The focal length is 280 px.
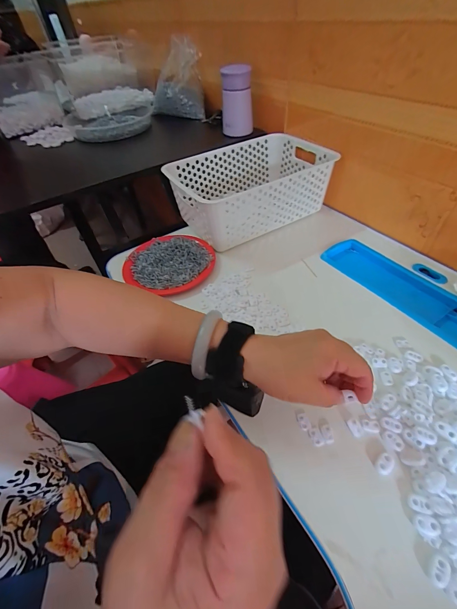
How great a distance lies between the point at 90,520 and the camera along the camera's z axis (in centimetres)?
25.0

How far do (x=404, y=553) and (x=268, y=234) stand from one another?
0.502m

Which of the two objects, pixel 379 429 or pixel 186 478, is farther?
pixel 379 429

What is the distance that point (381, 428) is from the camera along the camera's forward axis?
0.303 meters

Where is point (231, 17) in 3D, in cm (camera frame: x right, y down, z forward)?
(0.7, -64.8, 65.1)

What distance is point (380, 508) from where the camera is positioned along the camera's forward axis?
10.13 inches

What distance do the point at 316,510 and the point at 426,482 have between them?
0.353 feet

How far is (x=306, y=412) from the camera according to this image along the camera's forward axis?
1.059 ft

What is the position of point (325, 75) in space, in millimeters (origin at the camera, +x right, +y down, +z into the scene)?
(178, -415, 516)

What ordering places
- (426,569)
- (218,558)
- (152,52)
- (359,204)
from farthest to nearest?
1. (152,52)
2. (359,204)
3. (426,569)
4. (218,558)

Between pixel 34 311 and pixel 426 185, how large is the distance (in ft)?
1.820

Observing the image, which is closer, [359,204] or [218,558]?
[218,558]

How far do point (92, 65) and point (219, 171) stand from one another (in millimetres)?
831

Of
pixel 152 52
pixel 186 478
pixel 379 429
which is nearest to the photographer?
pixel 186 478

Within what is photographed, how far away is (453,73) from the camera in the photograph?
0.362m

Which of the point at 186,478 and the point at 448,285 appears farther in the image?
the point at 448,285

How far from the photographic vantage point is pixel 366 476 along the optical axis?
274 millimetres

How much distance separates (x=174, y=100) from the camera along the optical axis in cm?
78.7

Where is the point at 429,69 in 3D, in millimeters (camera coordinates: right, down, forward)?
(273, -317, 384)

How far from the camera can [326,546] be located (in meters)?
0.242

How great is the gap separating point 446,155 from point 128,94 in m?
0.983

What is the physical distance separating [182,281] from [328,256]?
0.271 metres

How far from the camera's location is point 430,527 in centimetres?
24.1
